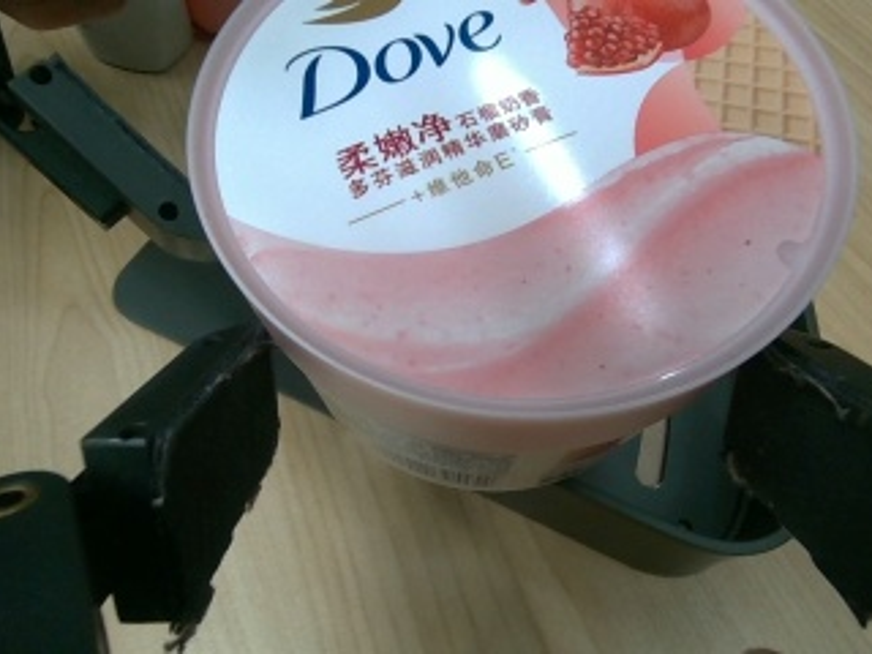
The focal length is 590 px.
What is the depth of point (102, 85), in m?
0.26
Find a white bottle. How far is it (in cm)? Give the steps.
Position in the image: (137, 39)
Opposite edges: (83, 36), (189, 36)
Size in the image = 189 - 83 = 106 px
True size: about 4.4 cm
Distance = focal length * true size / size in the image = 590 * 4.4 / 106 = 24.5 cm
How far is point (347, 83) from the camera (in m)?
0.08
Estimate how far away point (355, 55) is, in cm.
8.7
